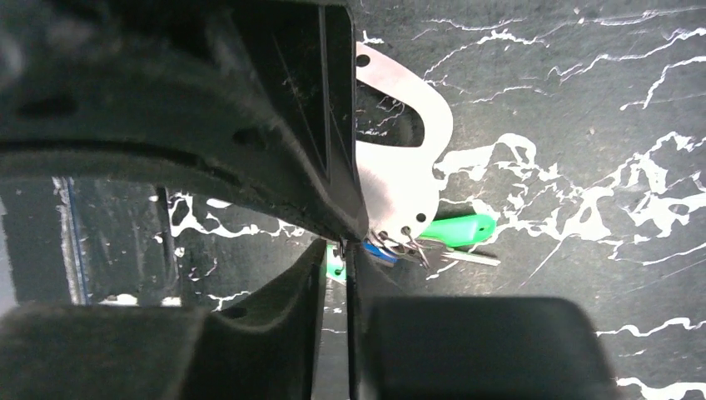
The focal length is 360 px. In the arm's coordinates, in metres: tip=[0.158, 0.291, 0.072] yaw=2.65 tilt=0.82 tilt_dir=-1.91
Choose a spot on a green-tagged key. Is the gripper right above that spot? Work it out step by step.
Green-tagged key: at (462, 231)
Going straight down, the gripper lands at: (356, 228)
Gap right in the picture ~ 0.058 m
Gap up in the picture ~ 0.000 m
Picture right, in the arm's axes = (cos(yaw), sin(yaw)) = (cos(2.65), sin(2.65)) = (-0.882, 0.472)
Picture up, in the arm's axes = (-sin(yaw), cos(yaw)) = (-0.472, -0.882)
Move = gap right * picture right + gap up * picture up = 0.058 * (-0.882, 0.472) + 0.000 * (-0.472, -0.882) = (-0.051, 0.027) m
Goal = tip + move = (0.158, 0.291) + (-0.051, 0.027) = (0.107, 0.318) m
Distance to move = sqrt((-0.051)**2 + 0.027**2) = 0.058 m
Lined up (within 0.02 m)? 0.058 >= 0.02, so no
